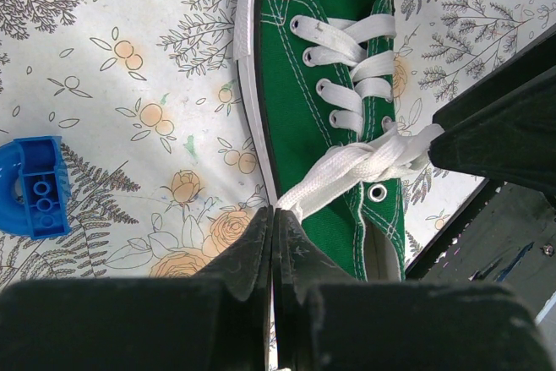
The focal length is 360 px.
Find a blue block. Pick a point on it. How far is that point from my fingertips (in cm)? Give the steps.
Where the fingertips would meet: pixel (277, 217), depth ≈ 14.9 cm
Blue block: pixel (29, 161), depth ≈ 17.2 cm
Ahead = object depth - fingertip depth = 17.2 - 14.9 = 2.3 cm
Right of the fingertips ≈ -11.9 cm
Down from the fingertips ≈ -2.4 cm
Total distance = √(ahead² + right² + down²) = √(2.3² + (-11.9)² + (-2.4)²) = 12.4 cm
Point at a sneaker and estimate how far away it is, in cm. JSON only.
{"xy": [314, 28], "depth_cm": 17.5}
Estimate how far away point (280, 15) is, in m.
0.185
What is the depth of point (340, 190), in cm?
16.0
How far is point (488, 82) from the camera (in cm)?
16.0
